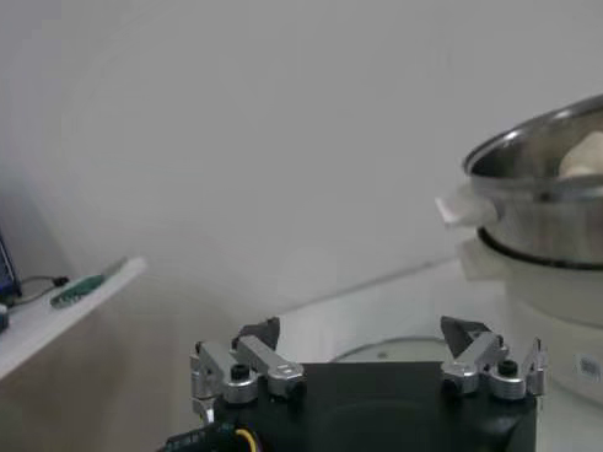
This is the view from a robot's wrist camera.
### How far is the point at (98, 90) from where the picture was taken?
727 millimeters

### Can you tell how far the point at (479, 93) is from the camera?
620 millimeters

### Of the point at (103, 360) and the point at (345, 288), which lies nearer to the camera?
the point at (345, 288)

